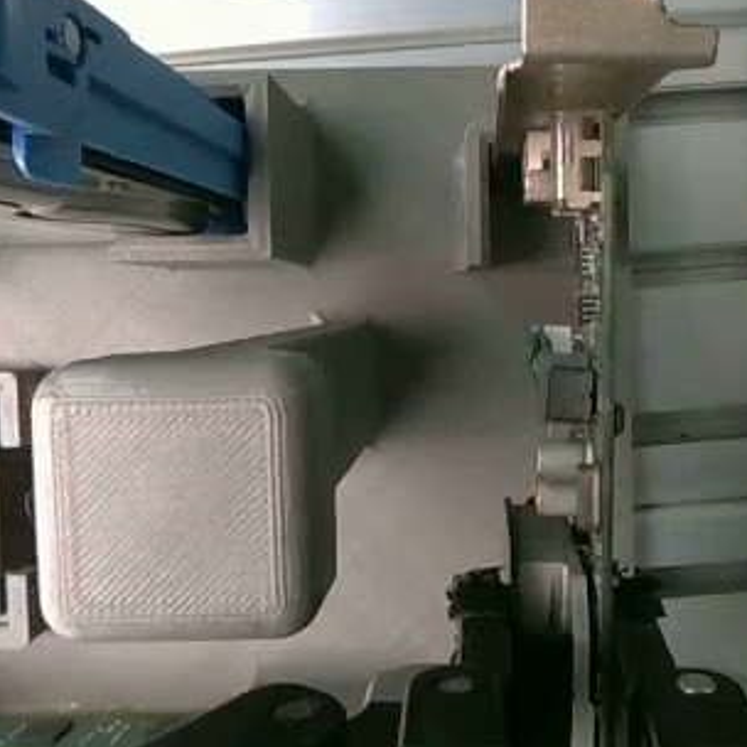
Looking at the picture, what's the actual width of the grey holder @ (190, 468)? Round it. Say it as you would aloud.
three centimetres
